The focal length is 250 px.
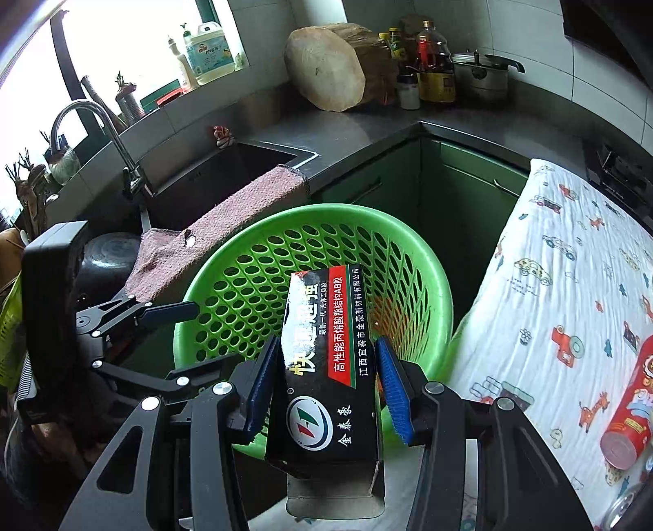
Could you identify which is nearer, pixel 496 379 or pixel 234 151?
pixel 496 379

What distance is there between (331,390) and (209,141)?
84.0cm

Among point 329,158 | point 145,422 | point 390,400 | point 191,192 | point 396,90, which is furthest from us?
point 191,192

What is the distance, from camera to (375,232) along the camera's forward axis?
0.278 meters

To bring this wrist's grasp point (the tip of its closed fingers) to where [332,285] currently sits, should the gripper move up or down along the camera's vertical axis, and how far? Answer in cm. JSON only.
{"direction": "up", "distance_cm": 3.2}

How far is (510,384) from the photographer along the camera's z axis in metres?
0.142

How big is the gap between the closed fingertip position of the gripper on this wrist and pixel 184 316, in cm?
14.9

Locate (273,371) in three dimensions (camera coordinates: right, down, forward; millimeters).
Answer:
(-22, 40, 101)

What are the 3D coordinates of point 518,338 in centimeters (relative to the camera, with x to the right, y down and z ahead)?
(16.2, 5.0, 16.1)

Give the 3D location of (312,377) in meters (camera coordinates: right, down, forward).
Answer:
(-0.006, 0.042, 0.101)

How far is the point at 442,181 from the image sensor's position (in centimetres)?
58.6

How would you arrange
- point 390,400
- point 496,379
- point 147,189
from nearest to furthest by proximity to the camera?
point 390,400 < point 496,379 < point 147,189

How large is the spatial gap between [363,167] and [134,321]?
18.74 inches

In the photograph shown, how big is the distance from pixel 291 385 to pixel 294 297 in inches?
1.97

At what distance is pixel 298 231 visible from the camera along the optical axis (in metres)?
0.314

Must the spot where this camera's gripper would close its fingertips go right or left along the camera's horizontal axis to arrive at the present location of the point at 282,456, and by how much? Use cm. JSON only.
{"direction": "left", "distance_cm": 1.8}

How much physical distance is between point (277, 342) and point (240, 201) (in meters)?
0.350

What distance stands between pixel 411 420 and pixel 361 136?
1.812ft

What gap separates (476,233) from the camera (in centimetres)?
59.9

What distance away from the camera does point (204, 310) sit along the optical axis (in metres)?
0.262

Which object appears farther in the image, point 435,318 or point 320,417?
point 435,318

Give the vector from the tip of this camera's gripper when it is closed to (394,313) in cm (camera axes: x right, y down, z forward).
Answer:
(9.3, 1.1, 20.0)

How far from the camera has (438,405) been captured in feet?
0.216

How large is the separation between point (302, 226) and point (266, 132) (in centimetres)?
51.8

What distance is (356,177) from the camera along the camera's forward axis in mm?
482

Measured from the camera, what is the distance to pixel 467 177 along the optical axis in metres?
0.517

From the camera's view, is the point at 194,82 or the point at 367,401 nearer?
the point at 367,401
